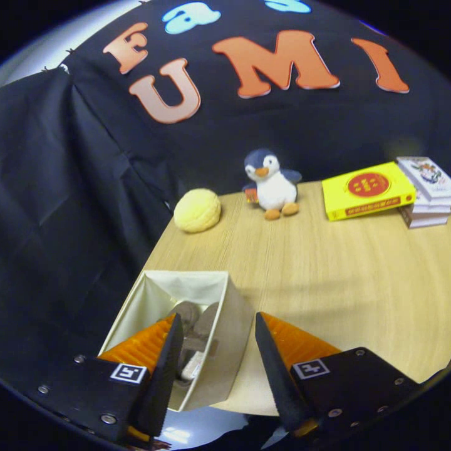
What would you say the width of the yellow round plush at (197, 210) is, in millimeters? roughly 153 millimeters
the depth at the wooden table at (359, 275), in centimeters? The camera is 35.7 centimeters from the wooden table at (359, 275).
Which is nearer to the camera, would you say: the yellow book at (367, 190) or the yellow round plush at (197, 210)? The yellow book is nearer the lens.
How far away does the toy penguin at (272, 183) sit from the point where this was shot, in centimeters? It's about 55.0 centimeters away.
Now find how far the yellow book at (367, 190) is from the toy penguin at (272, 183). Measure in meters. I'd say 0.274 meters.
